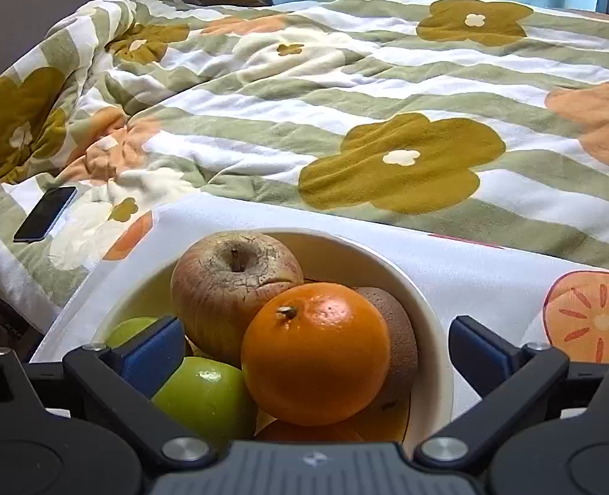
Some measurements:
Depth reading at the spot at (519,318)? Measure in centimetres. No need to be exact. Leave out the unit. 24
Depth reading at the spot at (157,250)? Measure in centimetres. No need to be exact. Leave out the unit. 33
Depth reading at the spot at (260,154)? Measure in centimetres. No need to be exact. Leave out the unit. 72
Depth reading at the spot at (586,218)? Measure in centimetres. No need to be exact. Leave out the unit. 48
